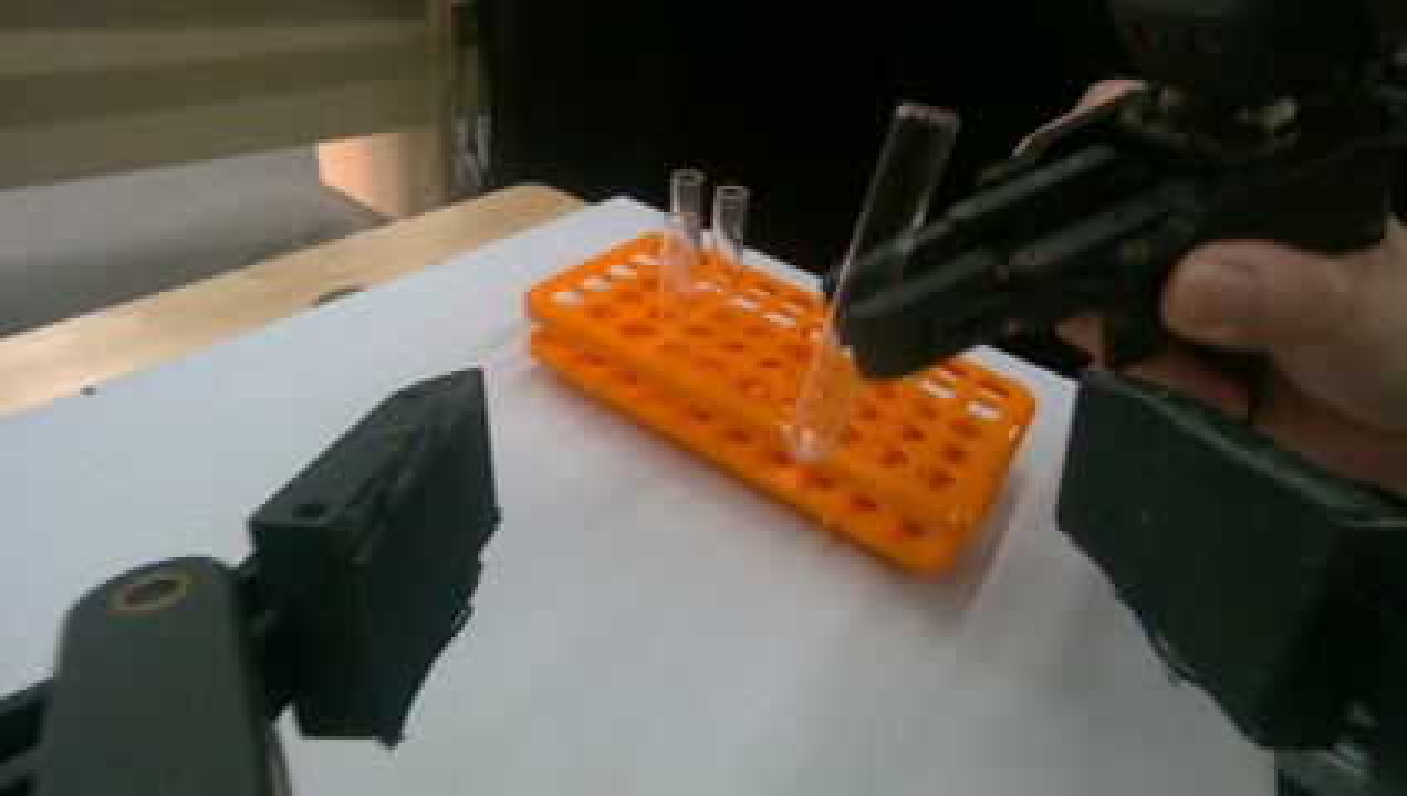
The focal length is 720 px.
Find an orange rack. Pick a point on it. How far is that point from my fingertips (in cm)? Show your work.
Where the fingertips would meet: pixel (767, 410), depth ~ 11.2 cm
Orange rack: pixel (900, 489), depth ~ 29.0 cm
Ahead = object depth - fingertip depth = 29.0 - 11.2 = 17.8 cm
Right of the fingertips ~ 7.0 cm
Down from the fingertips ~ 3.5 cm
Distance = sqrt(ahead**2 + right**2 + down**2) = sqrt(17.8**2 + 7.0**2 + 3.5**2) = 19.4 cm
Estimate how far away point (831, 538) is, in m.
0.327
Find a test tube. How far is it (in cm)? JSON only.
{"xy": [924, 124], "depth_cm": 16.5}
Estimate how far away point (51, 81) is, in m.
1.155
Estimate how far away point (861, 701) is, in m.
0.263
